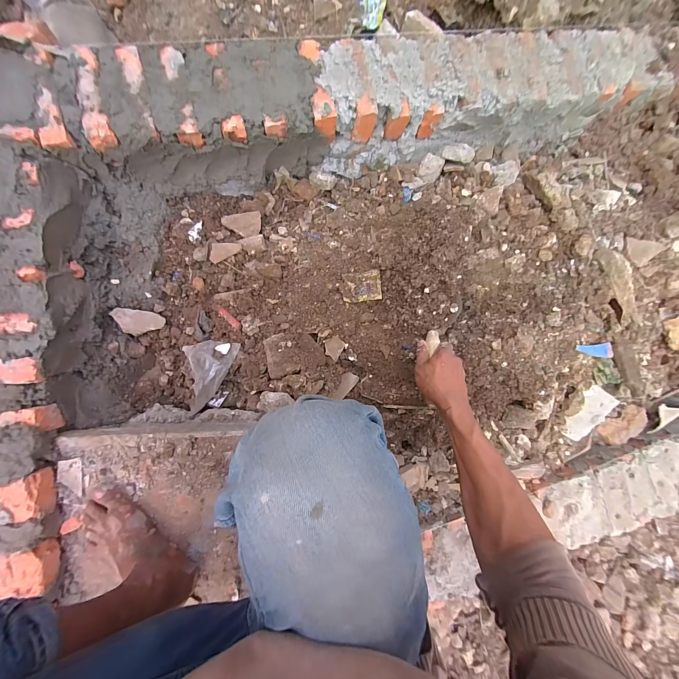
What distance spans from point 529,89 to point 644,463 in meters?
0.857

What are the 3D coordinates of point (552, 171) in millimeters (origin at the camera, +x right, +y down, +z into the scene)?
(439, -346, 603)

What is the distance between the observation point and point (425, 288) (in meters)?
0.552

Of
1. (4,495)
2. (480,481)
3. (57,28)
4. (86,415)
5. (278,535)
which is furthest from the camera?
(57,28)

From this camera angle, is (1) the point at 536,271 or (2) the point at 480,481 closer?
(2) the point at 480,481

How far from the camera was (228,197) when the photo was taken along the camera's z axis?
2.163ft

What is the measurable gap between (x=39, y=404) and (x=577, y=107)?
122.8 centimetres

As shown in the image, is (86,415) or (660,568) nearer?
(86,415)

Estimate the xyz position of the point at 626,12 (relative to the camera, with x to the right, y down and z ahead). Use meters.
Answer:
(0.715, -0.814, 0.728)

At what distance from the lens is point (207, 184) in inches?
24.07

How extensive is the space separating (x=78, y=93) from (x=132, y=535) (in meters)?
0.728

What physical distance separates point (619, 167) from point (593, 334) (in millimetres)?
431

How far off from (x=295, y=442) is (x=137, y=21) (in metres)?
1.119

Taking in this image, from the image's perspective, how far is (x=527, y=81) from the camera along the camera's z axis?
623 millimetres

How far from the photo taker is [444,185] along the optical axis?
67.7cm

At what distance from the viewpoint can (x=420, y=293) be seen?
1.844ft

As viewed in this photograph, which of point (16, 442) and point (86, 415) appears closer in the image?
point (16, 442)

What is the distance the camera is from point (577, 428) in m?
0.641

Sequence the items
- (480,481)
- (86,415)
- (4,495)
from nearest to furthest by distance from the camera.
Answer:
(480,481) → (4,495) → (86,415)

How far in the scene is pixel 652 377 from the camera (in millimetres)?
723

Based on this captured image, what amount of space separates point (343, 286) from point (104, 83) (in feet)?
1.714

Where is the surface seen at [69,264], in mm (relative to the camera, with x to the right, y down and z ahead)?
(-479, -133, 517)

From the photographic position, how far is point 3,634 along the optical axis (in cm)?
23.3
